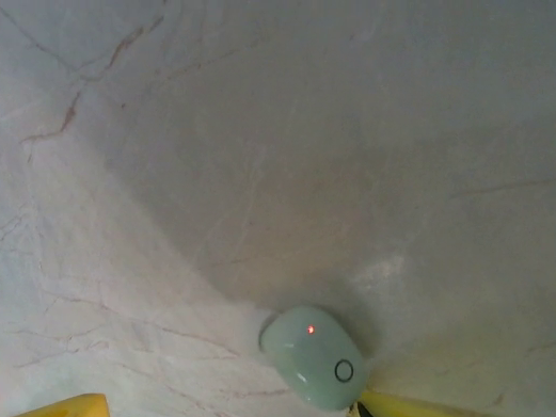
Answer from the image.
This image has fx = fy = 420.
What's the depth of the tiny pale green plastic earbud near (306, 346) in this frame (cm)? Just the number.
8.2
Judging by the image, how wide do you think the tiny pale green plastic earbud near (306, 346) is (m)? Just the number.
0.015
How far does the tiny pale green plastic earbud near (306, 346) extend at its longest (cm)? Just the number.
2.2
